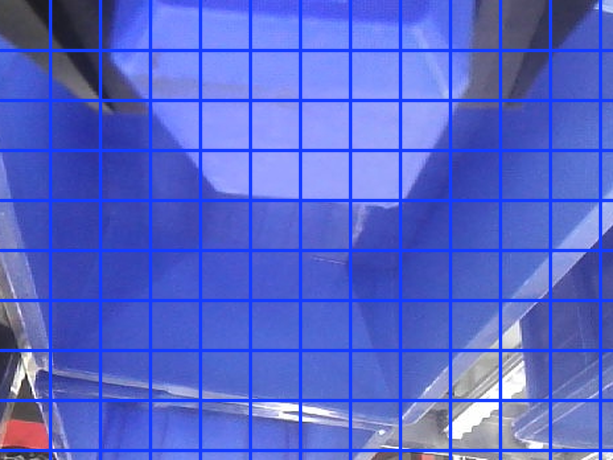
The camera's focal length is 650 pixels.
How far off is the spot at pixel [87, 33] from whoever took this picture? 9.1 centimetres
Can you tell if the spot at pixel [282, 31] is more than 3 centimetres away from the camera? Yes
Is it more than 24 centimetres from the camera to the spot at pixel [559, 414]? Yes
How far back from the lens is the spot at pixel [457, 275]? 53.3 centimetres
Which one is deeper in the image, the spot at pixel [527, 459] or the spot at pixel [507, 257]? The spot at pixel [527, 459]
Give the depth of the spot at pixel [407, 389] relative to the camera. 61.4 centimetres
